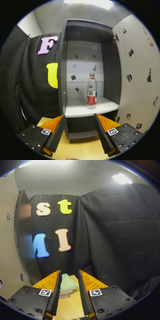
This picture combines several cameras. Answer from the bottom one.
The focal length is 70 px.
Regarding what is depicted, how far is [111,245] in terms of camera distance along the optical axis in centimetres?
71.5

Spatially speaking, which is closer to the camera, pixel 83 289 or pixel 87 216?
pixel 83 289

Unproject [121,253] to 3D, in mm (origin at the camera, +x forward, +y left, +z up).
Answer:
(641, -438, -150)

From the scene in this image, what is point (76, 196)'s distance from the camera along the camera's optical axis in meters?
0.96

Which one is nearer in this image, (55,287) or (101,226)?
(55,287)

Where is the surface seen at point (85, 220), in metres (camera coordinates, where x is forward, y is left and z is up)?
(0.913, -0.084, 0.300)

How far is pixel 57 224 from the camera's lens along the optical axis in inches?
31.74

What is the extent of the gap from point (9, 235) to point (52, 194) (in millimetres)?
944

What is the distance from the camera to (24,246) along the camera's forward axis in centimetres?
29.6

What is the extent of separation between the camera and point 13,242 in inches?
8.29

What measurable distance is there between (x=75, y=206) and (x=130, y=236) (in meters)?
0.84

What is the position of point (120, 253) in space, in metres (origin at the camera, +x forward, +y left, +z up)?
(0.648, -0.428, -0.158)

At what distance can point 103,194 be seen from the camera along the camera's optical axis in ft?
2.25

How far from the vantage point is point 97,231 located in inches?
32.22

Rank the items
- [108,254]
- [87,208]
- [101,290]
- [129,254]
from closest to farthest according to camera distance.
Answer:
[101,290] < [129,254] < [108,254] < [87,208]

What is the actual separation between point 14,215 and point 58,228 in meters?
0.61

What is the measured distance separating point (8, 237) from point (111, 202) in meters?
0.92

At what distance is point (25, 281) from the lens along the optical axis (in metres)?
0.22

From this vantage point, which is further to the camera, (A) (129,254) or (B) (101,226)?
(B) (101,226)

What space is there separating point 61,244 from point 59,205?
0.59 meters

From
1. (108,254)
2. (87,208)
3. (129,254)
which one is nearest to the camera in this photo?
(129,254)

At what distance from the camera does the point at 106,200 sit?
67.9 centimetres

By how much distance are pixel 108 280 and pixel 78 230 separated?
0.84 m
